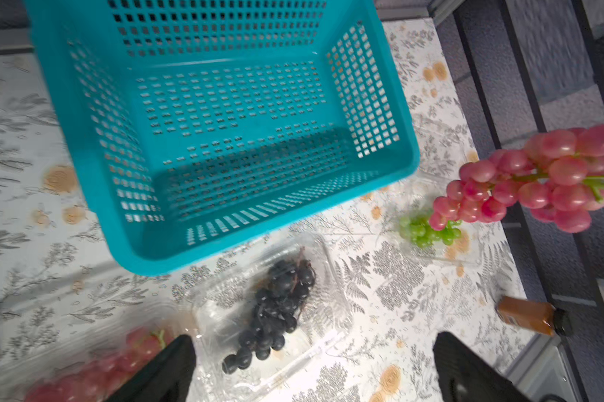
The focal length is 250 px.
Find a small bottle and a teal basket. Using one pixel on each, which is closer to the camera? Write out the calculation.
Small bottle: at (533, 315), depth ≈ 45.7 cm
Teal basket: at (228, 97), depth ≈ 34.2 cm
Compare the depths: 34.2 < 45.7
Closer to the camera: teal basket
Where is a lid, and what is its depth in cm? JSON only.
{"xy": [560, 318], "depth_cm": 42.7}
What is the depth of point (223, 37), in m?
0.312
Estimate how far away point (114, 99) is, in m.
0.257
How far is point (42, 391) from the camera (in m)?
0.236
